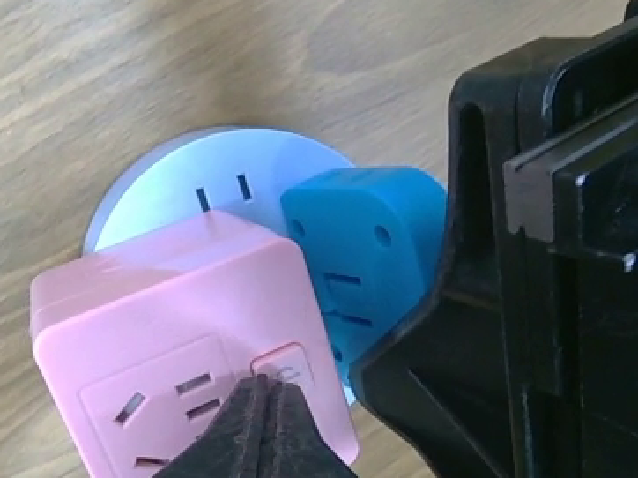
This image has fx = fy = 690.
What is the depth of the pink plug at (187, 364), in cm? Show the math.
Physical size ≈ 5.7 cm
Opposite edges: (56, 404), (323, 324)
Size in the image = √((323 - 56)² + (404 - 324)²) = 279 px
Distance from the camera = focal length × physical size / size in the image = 690 × 5.7 / 279 = 14.1 cm
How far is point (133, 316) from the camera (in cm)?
13.8
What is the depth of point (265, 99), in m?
0.224
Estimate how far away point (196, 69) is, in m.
0.214
